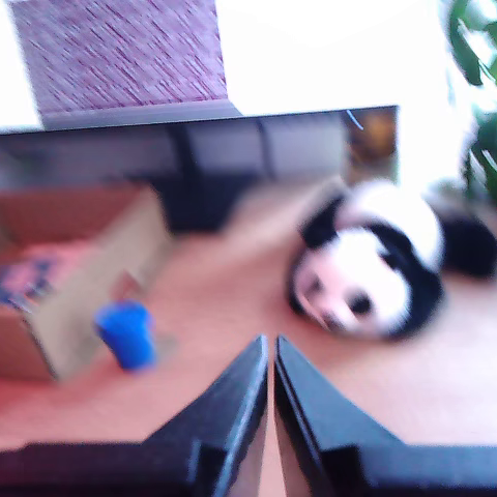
> The blue cup, length end to end?
Roughly 51 mm.
> what is distance between the toy panda at [379, 270] and the blue cup at [127, 333]
Roughly 174 mm.
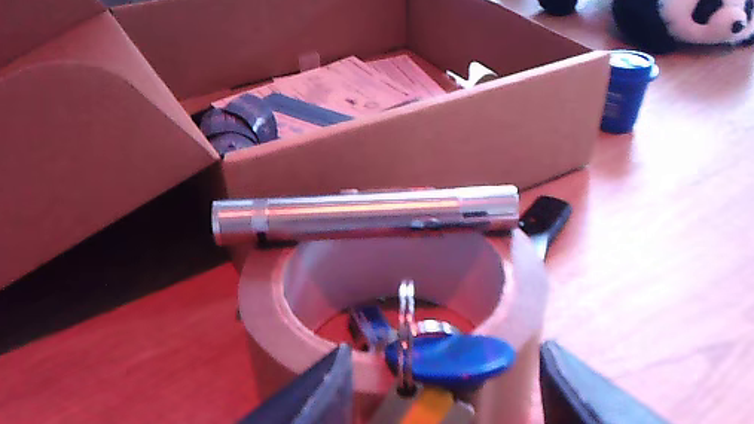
> The silver tube, length end to end?
Roughly 108 mm.
> what is distance between the open cardboard box at [427, 137] and the brown tape roll at [286, 307]
Roughly 117 mm.
